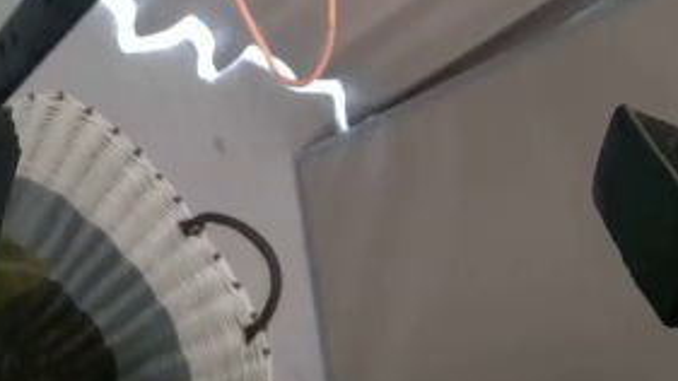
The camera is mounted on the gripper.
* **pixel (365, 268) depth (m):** 1.533
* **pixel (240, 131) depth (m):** 1.627
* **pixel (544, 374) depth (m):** 1.250
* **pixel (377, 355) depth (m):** 1.466
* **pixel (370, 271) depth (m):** 1.522
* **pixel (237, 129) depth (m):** 1.624
